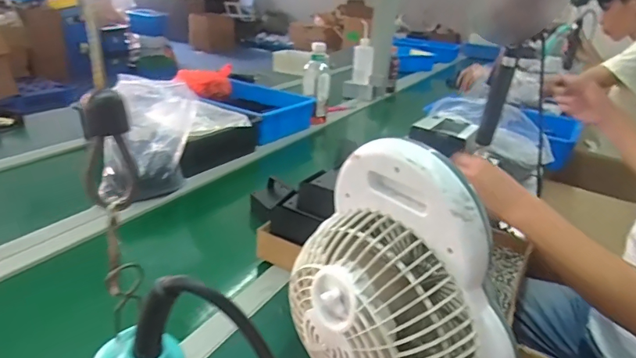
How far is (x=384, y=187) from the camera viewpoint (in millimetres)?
444

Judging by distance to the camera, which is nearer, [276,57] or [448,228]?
[448,228]

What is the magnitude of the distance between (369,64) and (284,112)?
2.134 feet

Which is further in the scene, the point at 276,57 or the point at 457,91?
the point at 276,57

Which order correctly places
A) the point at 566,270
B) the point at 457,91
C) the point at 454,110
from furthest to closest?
1. the point at 457,91
2. the point at 454,110
3. the point at 566,270

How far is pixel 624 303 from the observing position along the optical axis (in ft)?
1.932

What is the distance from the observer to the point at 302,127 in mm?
1401

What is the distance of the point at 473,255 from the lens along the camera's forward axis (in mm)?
386

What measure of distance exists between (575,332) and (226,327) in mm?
748

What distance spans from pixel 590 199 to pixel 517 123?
25.2 cm

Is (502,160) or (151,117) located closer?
(151,117)

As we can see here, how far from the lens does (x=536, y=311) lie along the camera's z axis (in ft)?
3.298

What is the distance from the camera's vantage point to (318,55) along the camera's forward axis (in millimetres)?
1427

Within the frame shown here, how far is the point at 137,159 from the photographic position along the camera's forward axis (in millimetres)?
864

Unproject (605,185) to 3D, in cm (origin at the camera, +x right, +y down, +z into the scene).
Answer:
(79.6, 1.8, 125.6)

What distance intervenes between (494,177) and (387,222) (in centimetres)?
30.9

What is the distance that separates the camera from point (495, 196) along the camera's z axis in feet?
2.287

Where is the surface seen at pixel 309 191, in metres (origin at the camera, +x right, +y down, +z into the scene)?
(-0.012, 0.019, 0.660)

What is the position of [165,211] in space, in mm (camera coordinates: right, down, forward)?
(-327, 69, 972)

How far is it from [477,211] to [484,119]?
0.597m

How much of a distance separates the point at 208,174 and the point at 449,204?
753 mm

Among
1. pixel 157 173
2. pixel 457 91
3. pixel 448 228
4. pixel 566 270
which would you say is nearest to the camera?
pixel 448 228

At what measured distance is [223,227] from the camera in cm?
124.0
